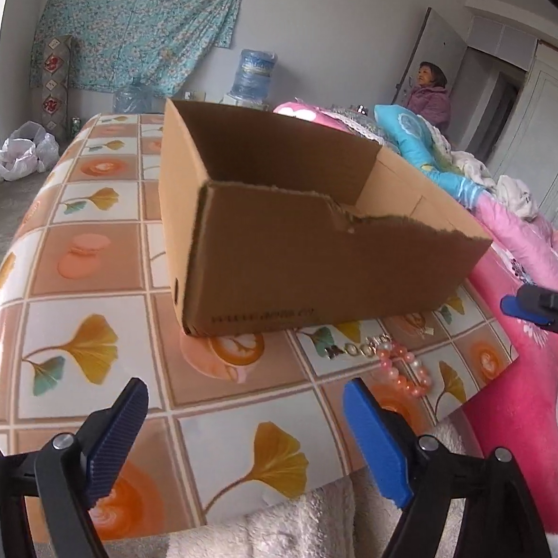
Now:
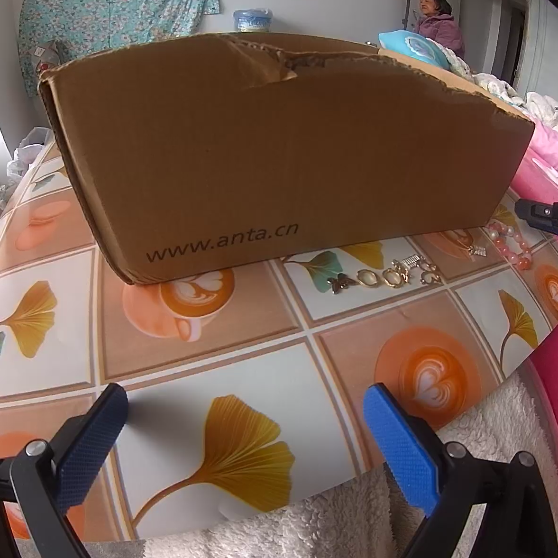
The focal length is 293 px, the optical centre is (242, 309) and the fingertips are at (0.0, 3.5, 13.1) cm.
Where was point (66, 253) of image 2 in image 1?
[118, 292]
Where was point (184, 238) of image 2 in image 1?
[241, 310]
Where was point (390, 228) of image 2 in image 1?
[370, 314]
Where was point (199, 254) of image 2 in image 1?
[246, 322]
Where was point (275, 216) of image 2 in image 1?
[302, 303]
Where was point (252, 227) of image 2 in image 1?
[285, 308]
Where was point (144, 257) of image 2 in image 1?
[209, 319]
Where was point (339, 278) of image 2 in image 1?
[332, 348]
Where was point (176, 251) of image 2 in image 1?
[233, 318]
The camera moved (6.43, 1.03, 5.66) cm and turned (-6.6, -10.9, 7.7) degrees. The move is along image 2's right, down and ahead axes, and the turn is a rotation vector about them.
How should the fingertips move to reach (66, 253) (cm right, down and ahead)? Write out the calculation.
In image 1: (118, 292)
Lens distortion: too large to triangulate
Depth by eye: about 17.5 cm
Right of the camera: about -12.2 cm
Down from the camera: about -3.9 cm
From the fingertips = (right, down, depth) - fingertips = (-12.2, -3.9, 17.5) - (0.0, 3.5, 13.1) = (-12.2, -7.4, 4.4) cm
Between the fingers? no
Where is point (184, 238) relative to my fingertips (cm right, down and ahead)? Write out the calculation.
In image 1: (241, 310)
Lens distortion: small
Corrected for the turn = (241, 310) rotated by (6.6, 10.9, -7.7) degrees = (295, 272)
Disparity in x = 295 - 184 = 111 px
Pixels from centre = 295 - 242 = 53 px
Depth = (focal length * move right - pixels from centre * move ahead) / disparity = (293 * 6.43 - 53 * 5.66) / 111 = (1883.99 - 299.98) / 111 = 1584.01 / 111 = 14.3 cm
Right of the camera: about -2.9 cm
Down from the camera: about -3.6 cm
From the fingertips = (right, down, depth) - fingertips = (-2.9, -3.6, 14.3) - (0.0, 3.5, 13.1) = (-2.9, -7.1, 1.2) cm
Between the fingers? no
